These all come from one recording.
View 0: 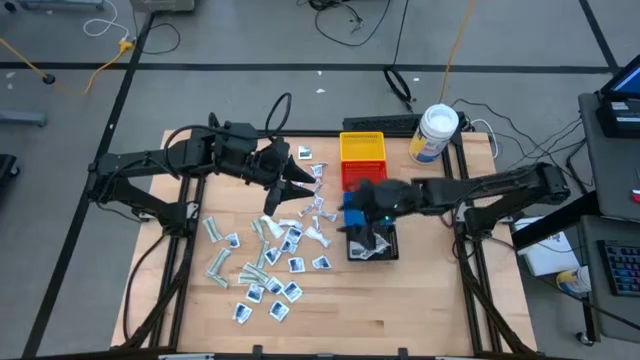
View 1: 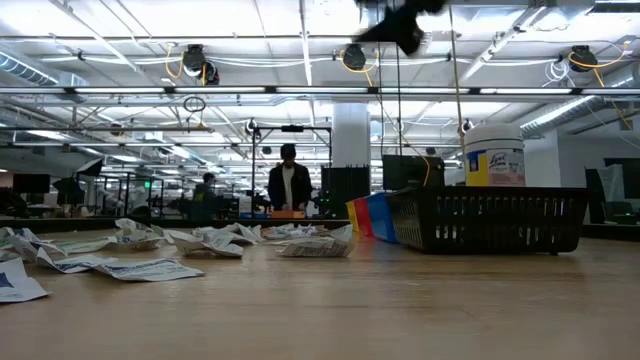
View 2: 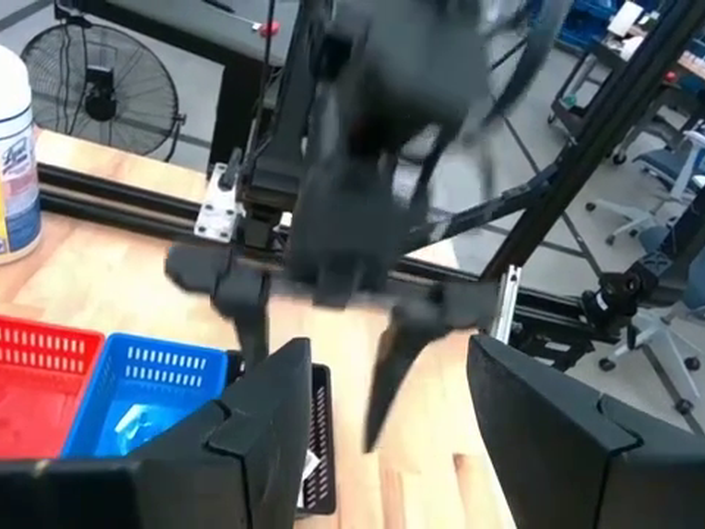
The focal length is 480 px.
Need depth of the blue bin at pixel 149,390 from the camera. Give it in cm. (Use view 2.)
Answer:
48.2 cm
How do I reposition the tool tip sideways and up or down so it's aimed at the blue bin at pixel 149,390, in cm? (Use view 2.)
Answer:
Left by 20.9 cm, down by 22.5 cm
